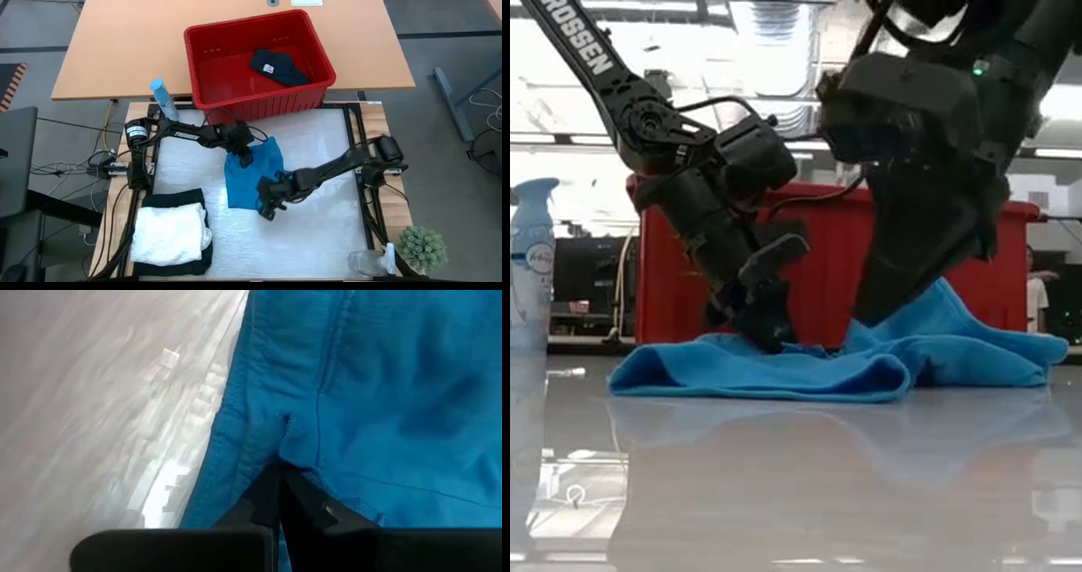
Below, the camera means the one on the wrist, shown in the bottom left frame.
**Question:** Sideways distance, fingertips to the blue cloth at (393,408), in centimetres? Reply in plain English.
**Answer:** The off-center distance of the blue cloth at (393,408) from the gripper centerline is 5.9 cm right.

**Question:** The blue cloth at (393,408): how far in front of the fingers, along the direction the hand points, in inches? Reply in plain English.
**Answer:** Moving straight along its axis, the tool tip reaches the level of the blue cloth at (393,408) after 1.0 in.

